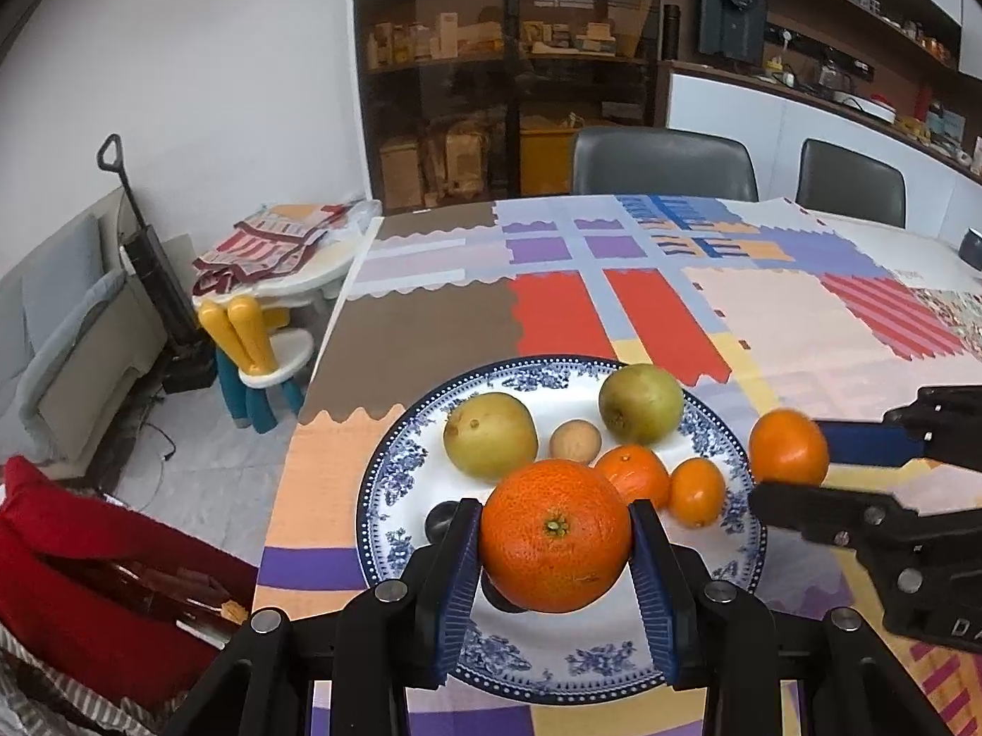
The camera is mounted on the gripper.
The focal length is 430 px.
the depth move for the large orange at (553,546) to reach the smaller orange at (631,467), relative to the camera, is farther
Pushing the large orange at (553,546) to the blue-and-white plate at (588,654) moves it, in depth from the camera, farther
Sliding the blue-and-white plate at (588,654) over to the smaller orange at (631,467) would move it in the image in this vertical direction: up.
